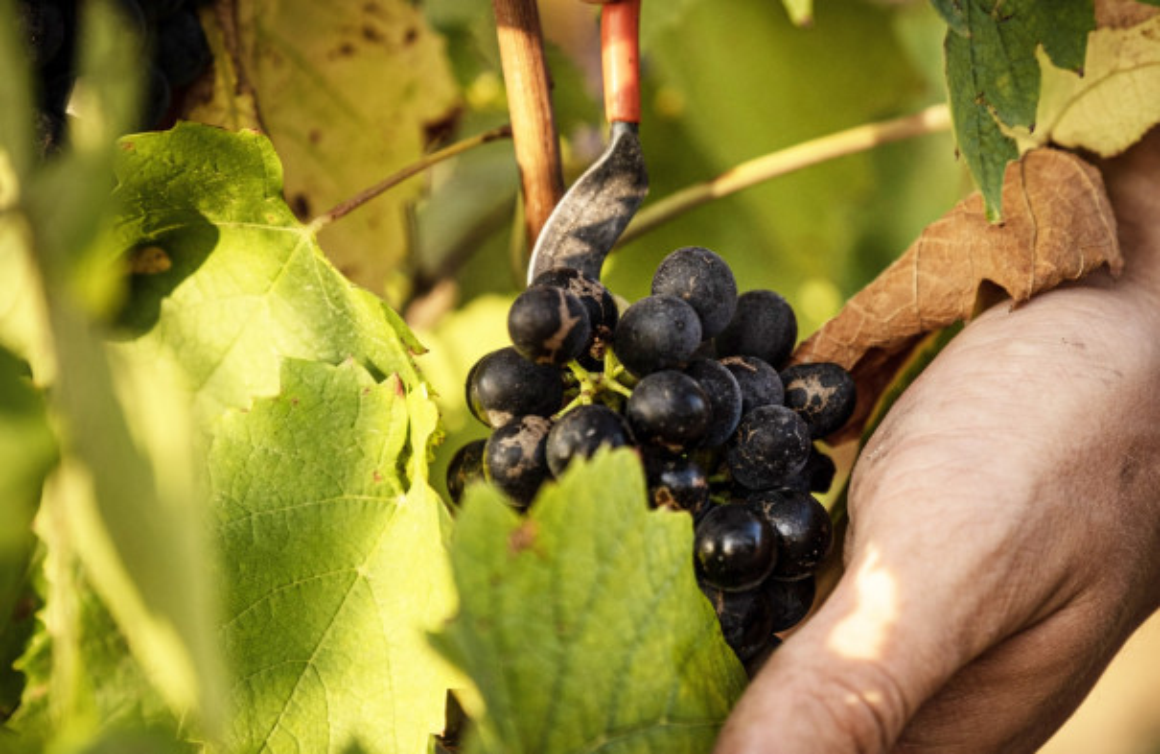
3 centimeters wide hole, the curved metal blade pass or not

Yes

I'd like the distance from the camera to the dark purple grape at x=512, y=388. (in centimetres) Reply in plain English.

The photo places the dark purple grape at x=512, y=388 at a depth of 21.6 centimeters.

How wide do my fingers need to spread to hold the bunch of dark grapes at x=677, y=423? (in centimetres) Reply in plain English.

The estimated width of the bunch of dark grapes at x=677, y=423 is 5.9 centimeters.

What width must the gripper clear to close on the dark purple grape at x=512, y=388? (in centimetres) Reply in plain English.

The dark purple grape at x=512, y=388 has a width of 1.4 centimeters.

Distance of the green grape leaf at x=238, y=269 relative to the dark purple grape at x=512, y=388? (in centimetres) Reply in plain English.

Taking depth into account, the dark purple grape at x=512, y=388 and the green grape leaf at x=238, y=269 are 5.5 centimeters apart.

Quick check: width of the brown vine stem at x=787, y=165? (in centimetres) Reply in plain English.

To grasp the brown vine stem at x=787, y=165, the gripper must open about 0.4 centimeters.

